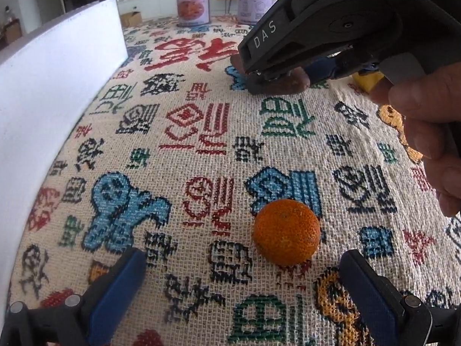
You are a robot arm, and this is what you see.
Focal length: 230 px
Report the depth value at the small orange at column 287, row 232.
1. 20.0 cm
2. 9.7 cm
2
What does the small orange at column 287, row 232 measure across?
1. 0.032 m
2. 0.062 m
1
